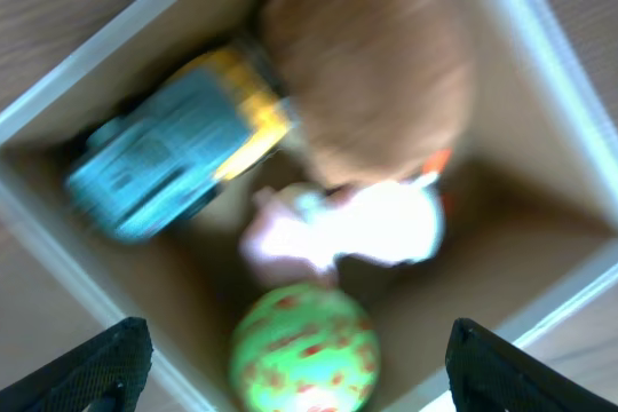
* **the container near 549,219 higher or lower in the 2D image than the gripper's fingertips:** higher
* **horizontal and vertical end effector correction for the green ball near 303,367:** 0.6 cm right, then 5.4 cm down
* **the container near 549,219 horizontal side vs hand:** right
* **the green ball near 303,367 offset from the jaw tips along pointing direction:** 3.6 cm
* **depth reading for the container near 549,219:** 19.2 cm
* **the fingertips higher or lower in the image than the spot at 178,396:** higher
